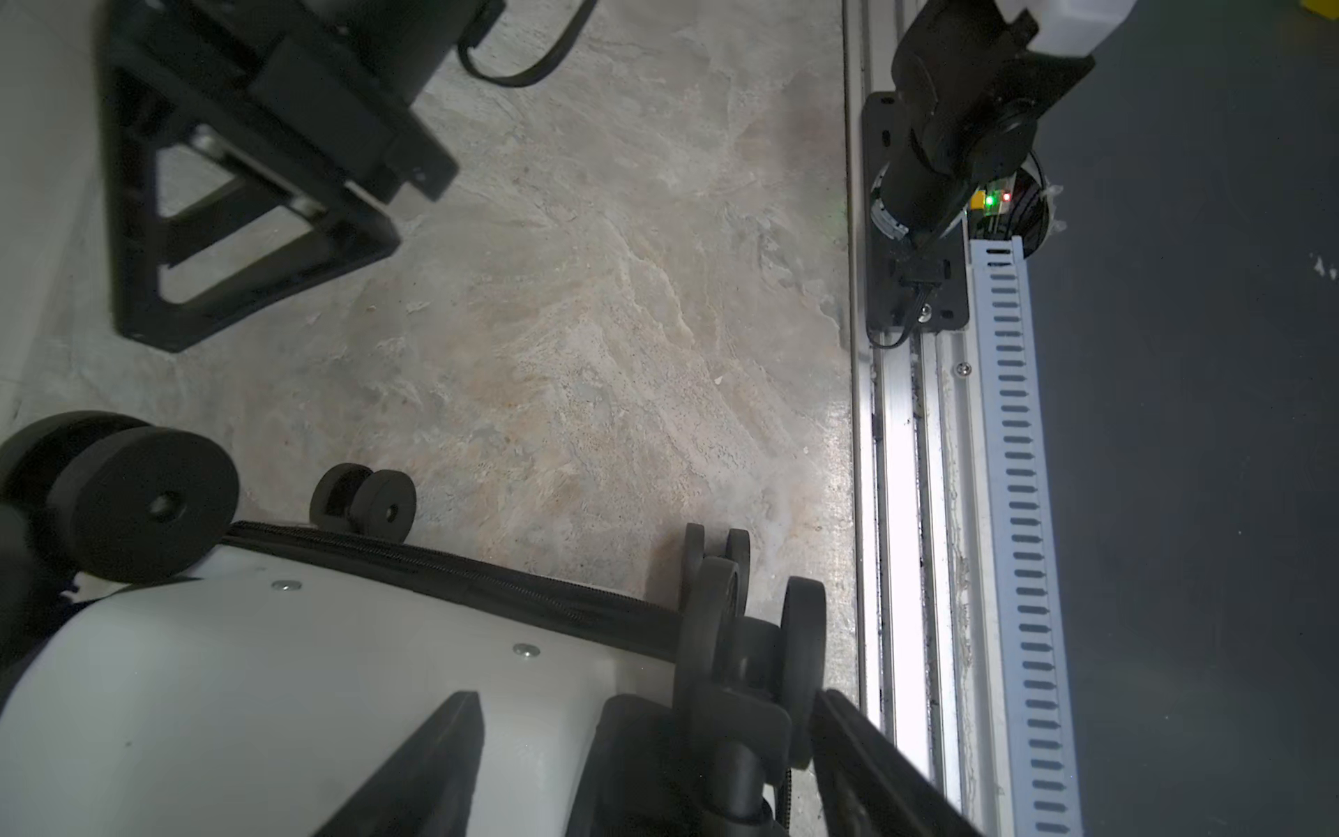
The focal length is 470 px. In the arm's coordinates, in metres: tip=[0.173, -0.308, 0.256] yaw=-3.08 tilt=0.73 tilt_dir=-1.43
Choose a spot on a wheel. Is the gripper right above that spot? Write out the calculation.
Wheel: at (141, 501)
Going straight down, the gripper lands at: (679, 600)
Gap right in the picture ~ -0.202 m
Gap up in the picture ~ 0.048 m
Picture right, in the arm's axes = (cos(yaw), sin(yaw)) = (cos(-3.08), sin(-3.08)) = (-0.998, -0.062)
Picture up, in the arm's axes = (-sin(yaw), cos(yaw)) = (0.062, -0.998)
Move = gap right * picture right + gap up * picture up = -0.202 * (-0.998, -0.062) + 0.048 * (0.062, -0.998) = (0.205, -0.035) m
New position = tip + move = (0.173, -0.308) + (0.205, -0.035) = (0.378, -0.343) m
Length of the move = sqrt(0.205**2 + (-0.035)**2) = 0.208 m
Lined up (within 0.02 m)? 0.208 >= 0.02, so no
